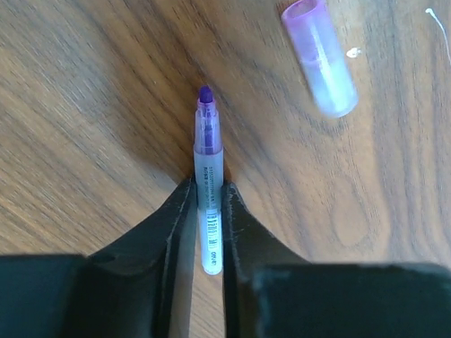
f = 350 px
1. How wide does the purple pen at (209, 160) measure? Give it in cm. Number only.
1.0
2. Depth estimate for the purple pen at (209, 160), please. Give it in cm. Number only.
13.0
